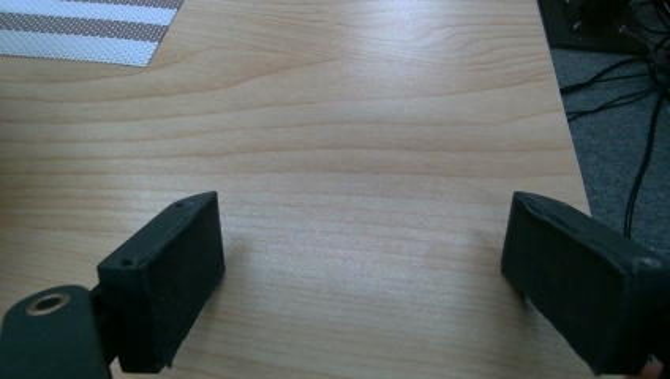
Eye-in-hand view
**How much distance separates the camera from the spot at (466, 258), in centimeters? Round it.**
10 centimeters.

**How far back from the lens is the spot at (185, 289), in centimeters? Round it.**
Around 7 centimeters.

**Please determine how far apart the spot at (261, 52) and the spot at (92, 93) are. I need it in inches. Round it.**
I'd say 3 inches.

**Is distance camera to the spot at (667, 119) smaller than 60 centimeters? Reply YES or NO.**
NO

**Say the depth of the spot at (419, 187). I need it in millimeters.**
Around 116 millimeters.

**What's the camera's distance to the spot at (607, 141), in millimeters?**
Close to 1019 millimeters.

